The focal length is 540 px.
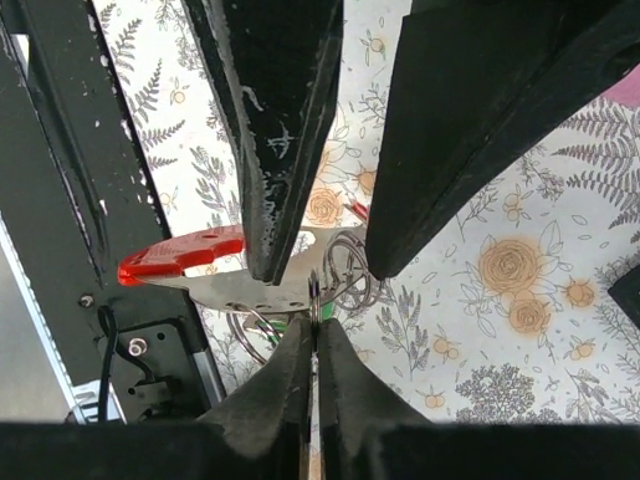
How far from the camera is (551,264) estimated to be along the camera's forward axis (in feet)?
1.27

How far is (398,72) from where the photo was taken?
5.10 inches

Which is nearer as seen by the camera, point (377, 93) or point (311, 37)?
point (311, 37)

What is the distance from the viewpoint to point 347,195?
38.6 cm

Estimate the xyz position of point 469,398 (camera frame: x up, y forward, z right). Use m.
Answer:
(-0.124, 0.415, 0.117)

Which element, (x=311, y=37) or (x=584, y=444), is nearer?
(x=584, y=444)

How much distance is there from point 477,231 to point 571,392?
148mm

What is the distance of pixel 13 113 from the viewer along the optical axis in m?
0.39

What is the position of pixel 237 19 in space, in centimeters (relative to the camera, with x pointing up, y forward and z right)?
(2.9, 7.1, -1.1)

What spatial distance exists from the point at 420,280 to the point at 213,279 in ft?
0.83

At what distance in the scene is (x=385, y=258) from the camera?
132mm

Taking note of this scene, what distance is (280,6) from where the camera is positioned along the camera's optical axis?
0.229 ft

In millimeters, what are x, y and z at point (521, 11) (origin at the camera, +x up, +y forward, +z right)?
(36, 86, 32)

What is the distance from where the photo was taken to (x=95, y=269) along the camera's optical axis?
41.1 cm

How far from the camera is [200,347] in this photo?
1.385ft

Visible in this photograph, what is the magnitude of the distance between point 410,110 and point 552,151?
0.28 m

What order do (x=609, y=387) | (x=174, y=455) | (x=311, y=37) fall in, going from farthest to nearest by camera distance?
(x=609, y=387) > (x=311, y=37) > (x=174, y=455)

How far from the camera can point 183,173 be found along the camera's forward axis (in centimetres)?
39.2

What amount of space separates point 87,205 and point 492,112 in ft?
1.21

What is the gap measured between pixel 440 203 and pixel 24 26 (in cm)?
37.6

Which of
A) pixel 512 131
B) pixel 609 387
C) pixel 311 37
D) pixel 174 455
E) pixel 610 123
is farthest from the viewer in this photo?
pixel 609 387
